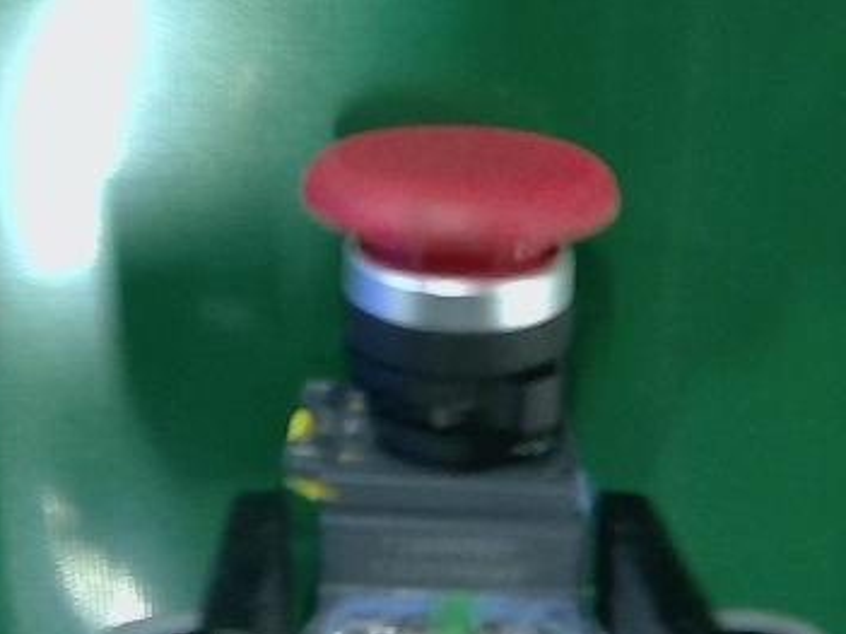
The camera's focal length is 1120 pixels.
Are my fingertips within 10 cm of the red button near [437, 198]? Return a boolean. True
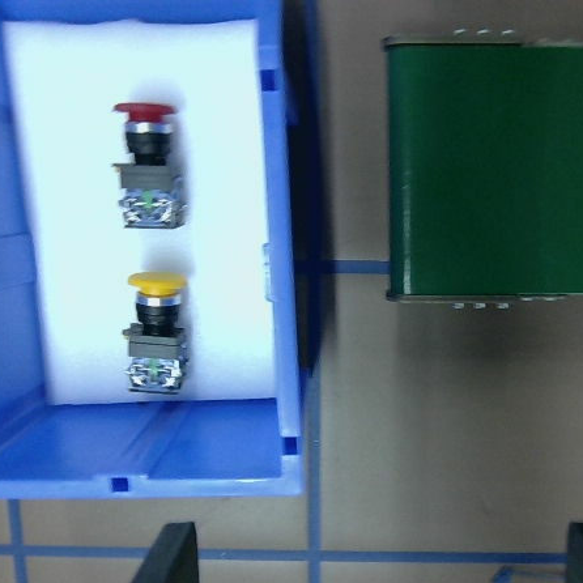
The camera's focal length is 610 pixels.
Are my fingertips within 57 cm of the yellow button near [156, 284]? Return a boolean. True
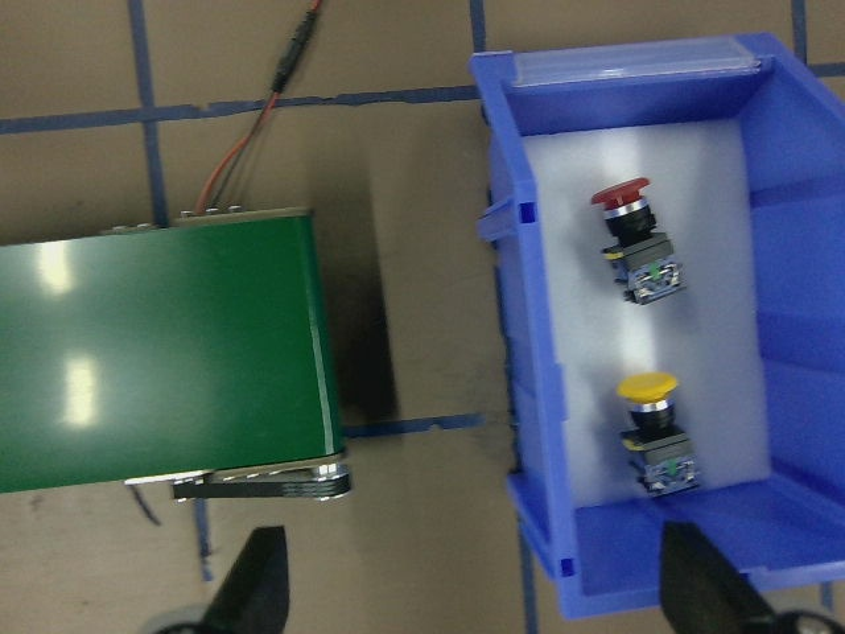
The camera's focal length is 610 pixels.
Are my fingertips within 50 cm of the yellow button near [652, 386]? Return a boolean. True
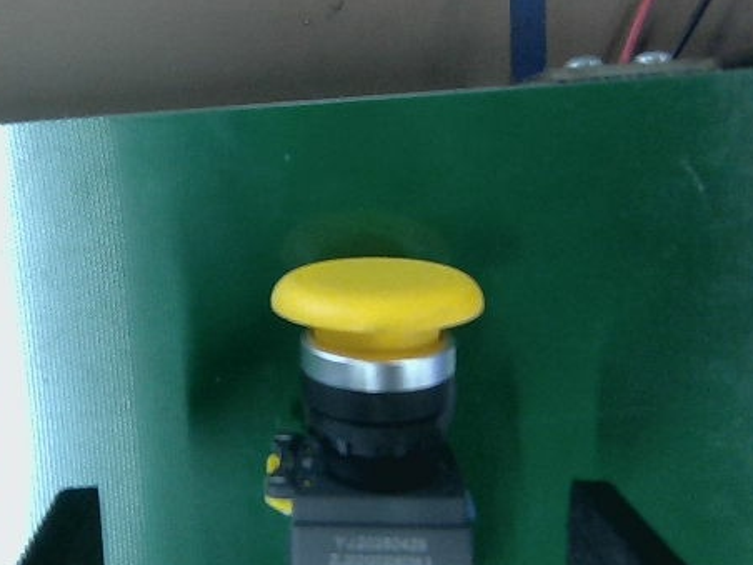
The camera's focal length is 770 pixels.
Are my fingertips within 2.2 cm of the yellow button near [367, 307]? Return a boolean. False
